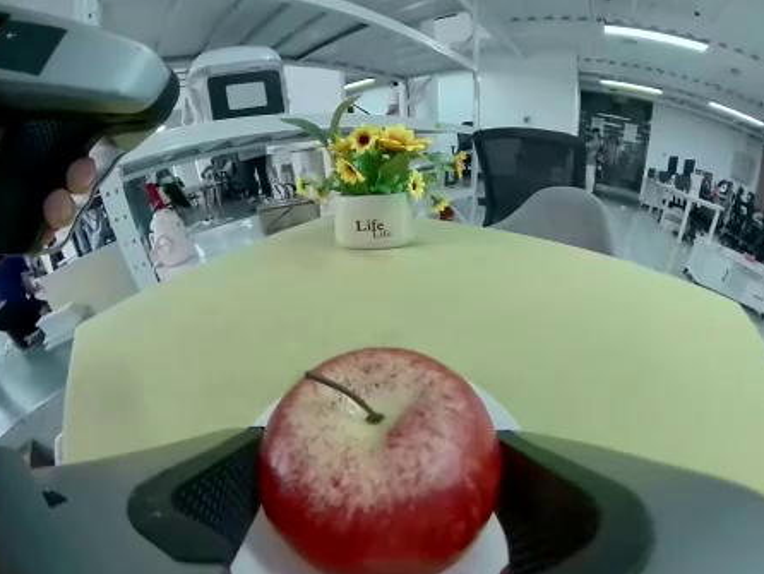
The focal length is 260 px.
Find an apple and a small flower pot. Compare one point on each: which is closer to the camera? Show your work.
Apple: pixel (381, 451), depth: about 6.0 cm
Small flower pot: pixel (365, 221), depth: about 35.7 cm
Depths: 6.0 < 35.7
Answer: apple
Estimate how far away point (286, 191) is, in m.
3.443
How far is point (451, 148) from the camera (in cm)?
474.8
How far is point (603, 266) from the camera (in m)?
0.291
